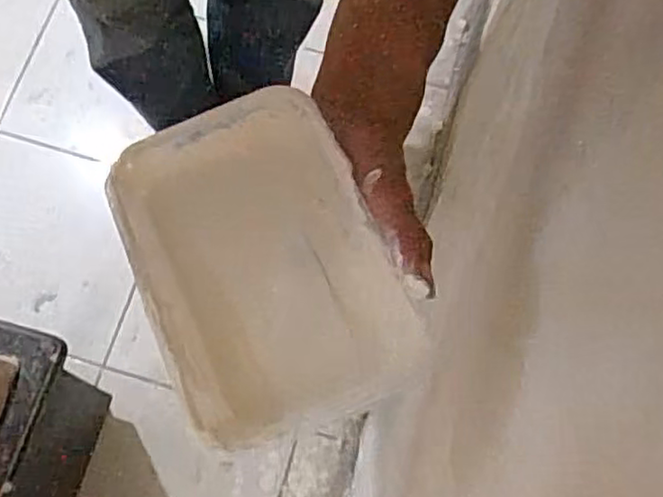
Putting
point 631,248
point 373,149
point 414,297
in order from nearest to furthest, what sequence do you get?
point 631,248 → point 414,297 → point 373,149

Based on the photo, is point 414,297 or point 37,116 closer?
point 414,297

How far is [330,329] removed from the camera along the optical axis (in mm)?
341

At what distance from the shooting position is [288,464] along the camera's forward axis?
91.5cm

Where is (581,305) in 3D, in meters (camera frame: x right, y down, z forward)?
(0.111, 0.025, 0.300)

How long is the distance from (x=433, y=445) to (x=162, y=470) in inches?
21.23

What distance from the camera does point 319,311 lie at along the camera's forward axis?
0.344m

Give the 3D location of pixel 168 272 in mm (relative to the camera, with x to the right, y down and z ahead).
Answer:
(-82, 12, 337)

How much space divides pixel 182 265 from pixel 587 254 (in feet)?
0.642

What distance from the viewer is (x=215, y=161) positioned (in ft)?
1.161

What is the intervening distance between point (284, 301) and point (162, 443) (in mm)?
646

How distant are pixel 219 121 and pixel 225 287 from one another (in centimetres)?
8.9

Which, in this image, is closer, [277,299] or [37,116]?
[277,299]

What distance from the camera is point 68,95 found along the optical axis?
41.26 inches

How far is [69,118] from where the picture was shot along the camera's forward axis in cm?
104.4

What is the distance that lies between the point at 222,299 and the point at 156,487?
65.2 cm

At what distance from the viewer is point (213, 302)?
13.40 inches

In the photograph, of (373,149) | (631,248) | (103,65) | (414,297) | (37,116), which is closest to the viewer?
(631,248)

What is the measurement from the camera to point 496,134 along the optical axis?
59.9 centimetres

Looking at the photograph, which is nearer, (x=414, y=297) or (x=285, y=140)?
(x=414, y=297)

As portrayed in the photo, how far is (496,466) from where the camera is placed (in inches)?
13.37

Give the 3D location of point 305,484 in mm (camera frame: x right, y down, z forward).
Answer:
(-35, 324, 917)

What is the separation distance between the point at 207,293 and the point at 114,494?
2.182ft
